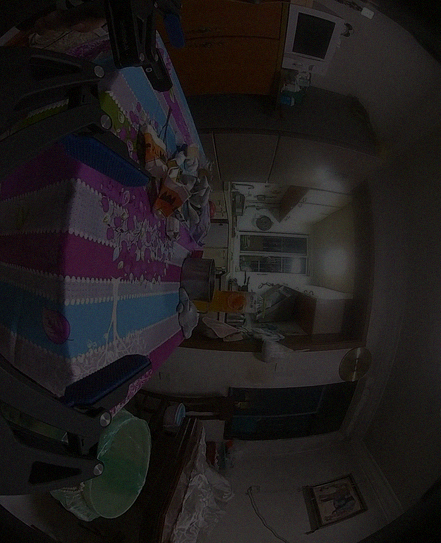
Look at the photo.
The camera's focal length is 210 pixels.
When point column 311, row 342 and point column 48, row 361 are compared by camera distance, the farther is point column 311, row 342.
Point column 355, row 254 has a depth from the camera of 1.74 meters.
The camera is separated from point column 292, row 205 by 2.68 meters.
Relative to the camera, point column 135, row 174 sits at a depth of 0.10 meters.
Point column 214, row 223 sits 3.35 meters from the camera.
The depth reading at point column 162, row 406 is 1.40 meters.
